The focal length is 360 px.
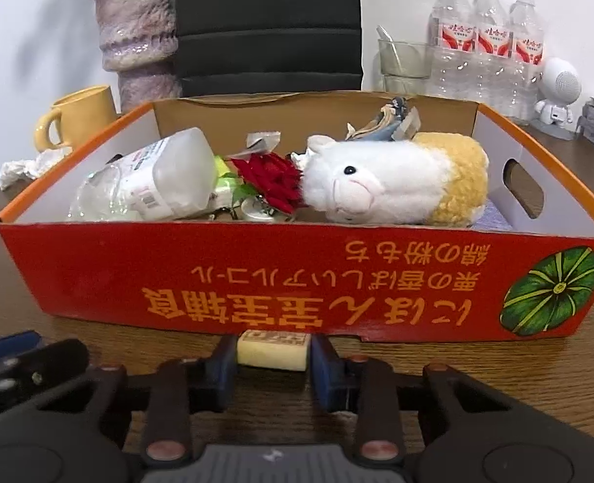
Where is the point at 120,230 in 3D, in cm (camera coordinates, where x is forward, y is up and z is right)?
(13.7, 0.5, -7.2)

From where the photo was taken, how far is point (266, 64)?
0.460m

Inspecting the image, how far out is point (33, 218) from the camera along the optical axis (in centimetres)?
17.2

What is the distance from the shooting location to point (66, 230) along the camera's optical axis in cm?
13.9

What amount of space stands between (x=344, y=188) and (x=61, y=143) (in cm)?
46.6

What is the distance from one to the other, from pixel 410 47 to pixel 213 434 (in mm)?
575

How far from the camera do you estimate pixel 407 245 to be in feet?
0.433

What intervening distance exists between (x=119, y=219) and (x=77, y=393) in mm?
149

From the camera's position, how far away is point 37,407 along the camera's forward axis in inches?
2.31

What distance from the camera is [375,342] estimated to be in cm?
17.6

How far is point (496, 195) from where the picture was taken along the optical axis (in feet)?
0.901

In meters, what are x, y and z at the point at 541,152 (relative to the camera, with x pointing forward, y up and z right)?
(0.211, 0.064, 0.175)

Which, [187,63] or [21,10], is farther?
[21,10]

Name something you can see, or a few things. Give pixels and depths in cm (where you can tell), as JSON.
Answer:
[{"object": "glass", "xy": [403, 61]}, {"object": "clear plastic bottle", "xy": [161, 183]}, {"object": "white alpaca plush", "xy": [391, 183], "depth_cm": 18.9}, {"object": "pale yellow block", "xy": [272, 349], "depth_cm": 13.4}]

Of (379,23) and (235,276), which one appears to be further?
(379,23)

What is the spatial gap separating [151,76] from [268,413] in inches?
20.80

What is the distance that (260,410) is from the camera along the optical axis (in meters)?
0.149

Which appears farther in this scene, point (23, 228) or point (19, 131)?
point (19, 131)
